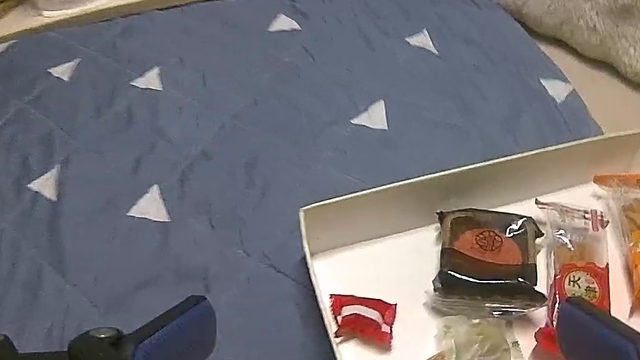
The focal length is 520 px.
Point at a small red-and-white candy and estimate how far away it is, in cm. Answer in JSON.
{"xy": [362, 317], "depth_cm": 32.4}
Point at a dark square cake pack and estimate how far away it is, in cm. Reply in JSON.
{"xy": [488, 254], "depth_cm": 34.6}
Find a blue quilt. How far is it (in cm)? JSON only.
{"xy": [110, 159], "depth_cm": 40.7}
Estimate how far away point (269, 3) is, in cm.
57.7
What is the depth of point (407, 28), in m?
0.56
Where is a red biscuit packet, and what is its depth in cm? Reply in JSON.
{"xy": [577, 275], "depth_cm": 34.0}
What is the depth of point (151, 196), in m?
0.39
